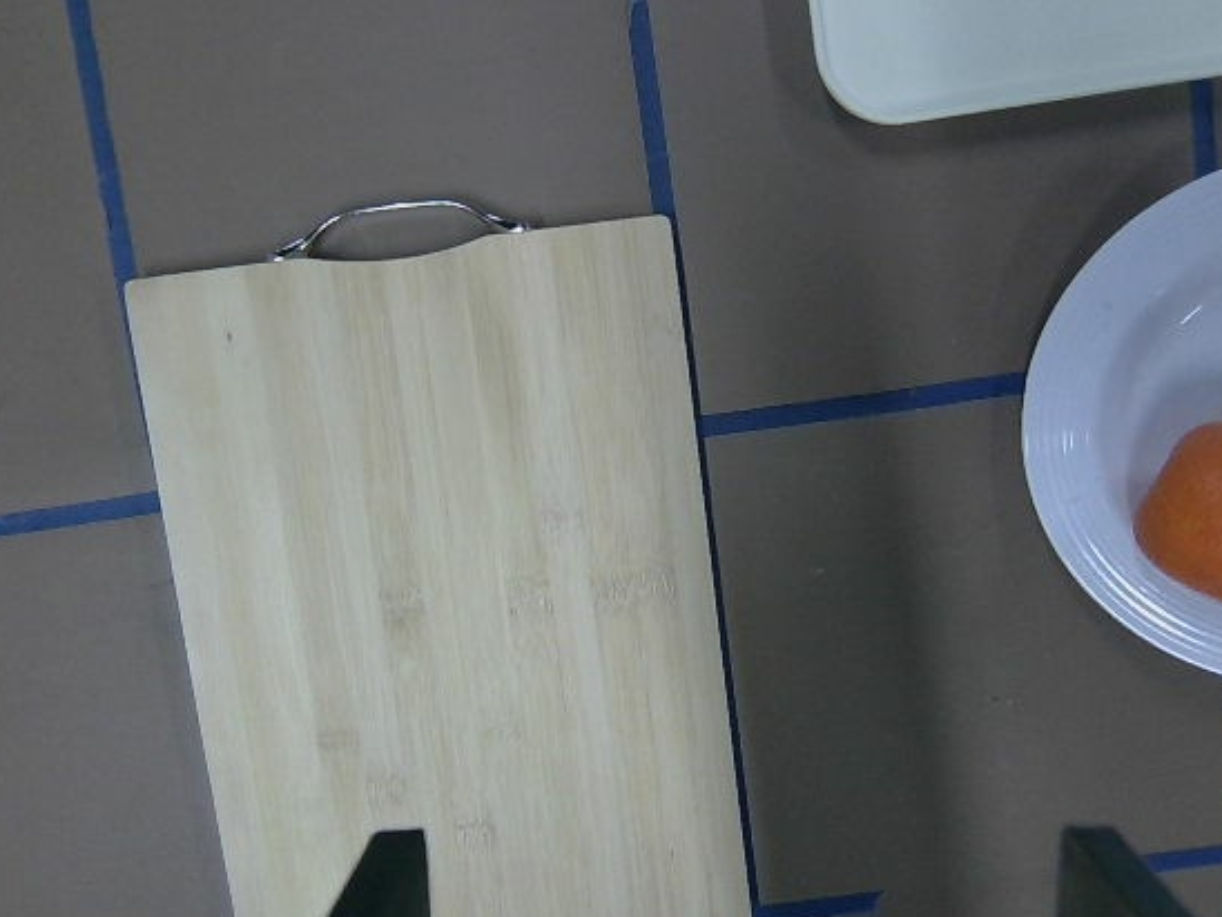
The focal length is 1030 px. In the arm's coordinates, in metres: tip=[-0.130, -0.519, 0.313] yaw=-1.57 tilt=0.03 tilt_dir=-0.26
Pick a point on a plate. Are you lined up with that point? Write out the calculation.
Plate: at (1216, 311)
Spot straight below the gripper: (681, 554)
Gap right in the picture ≈ 0.231 m
Gap up in the picture ≈ 0.105 m
Picture right, in the arm's axes = (cos(yaw), sin(yaw)) = (cos(-1.57), sin(-1.57)) = (0.001, -1.000)
Picture up, in the arm's axes = (-sin(yaw), cos(yaw)) = (1.000, 0.001)
Move = gap right × picture right + gap up × picture up = 0.231 × (0.001, -1.000) + 0.105 × (1.000, 0.001) = (0.105, -0.231) m
Goal = tip + move = (-0.130, -0.519) + (0.105, -0.231) = (-0.025, -0.750) m
Length of the move = √(0.105² + (-0.231)²) = 0.254 m
Lined up (within 0.02 m)? 0.254 ≥ 0.02, so no
